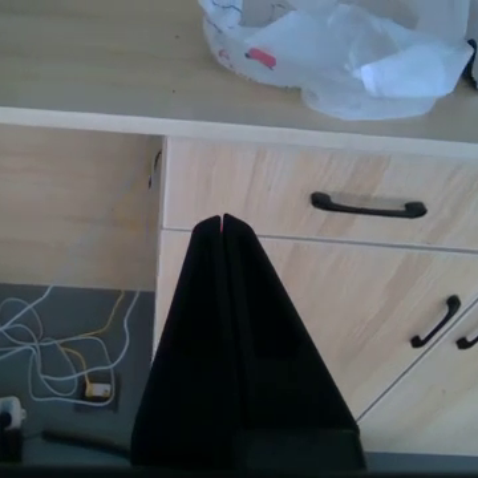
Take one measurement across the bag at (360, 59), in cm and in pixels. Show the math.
Actual span ≈ 22.5 cm
Edge pixels: (217, 59), (469, 59)
Span in the image = 469 - 217 = 252 px
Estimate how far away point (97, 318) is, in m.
1.299
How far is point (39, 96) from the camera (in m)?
0.413
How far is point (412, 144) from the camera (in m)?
0.424
